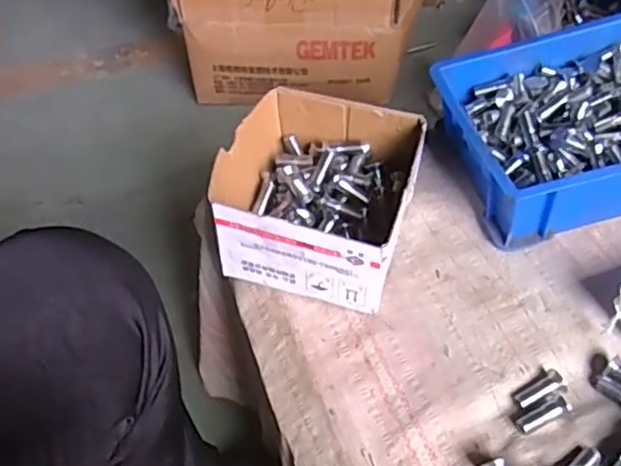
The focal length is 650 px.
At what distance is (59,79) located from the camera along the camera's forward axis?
50.43 inches

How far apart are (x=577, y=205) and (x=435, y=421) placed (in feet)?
0.71

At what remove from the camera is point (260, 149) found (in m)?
0.56

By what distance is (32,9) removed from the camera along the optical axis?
56.10 inches

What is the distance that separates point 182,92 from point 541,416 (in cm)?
93.7

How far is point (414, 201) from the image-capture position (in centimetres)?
57.7

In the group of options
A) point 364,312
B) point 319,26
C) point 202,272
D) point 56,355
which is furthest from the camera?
point 319,26

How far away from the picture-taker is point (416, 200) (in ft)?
1.90

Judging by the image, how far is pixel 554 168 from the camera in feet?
1.75

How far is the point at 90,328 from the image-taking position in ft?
1.26

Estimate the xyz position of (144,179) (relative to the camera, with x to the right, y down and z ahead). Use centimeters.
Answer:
(-27.1, -8.7, 107.7)

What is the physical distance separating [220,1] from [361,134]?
0.58 meters

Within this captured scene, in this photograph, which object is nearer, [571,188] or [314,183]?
[571,188]

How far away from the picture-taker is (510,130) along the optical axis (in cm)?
57.2

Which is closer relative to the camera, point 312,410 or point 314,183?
point 312,410

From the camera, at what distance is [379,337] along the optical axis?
19.08 inches

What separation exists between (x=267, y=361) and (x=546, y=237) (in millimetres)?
252

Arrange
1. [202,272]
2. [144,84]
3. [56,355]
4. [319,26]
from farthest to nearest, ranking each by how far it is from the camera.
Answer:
[144,84]
[319,26]
[202,272]
[56,355]

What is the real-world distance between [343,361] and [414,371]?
5.2cm

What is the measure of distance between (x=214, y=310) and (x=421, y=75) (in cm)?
79.1

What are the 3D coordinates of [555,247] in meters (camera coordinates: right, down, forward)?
(0.203, 0.012, 0.532)

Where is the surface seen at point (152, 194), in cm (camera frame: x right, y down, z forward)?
(-24.5, -5.9, 102.2)

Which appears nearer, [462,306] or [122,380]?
[122,380]
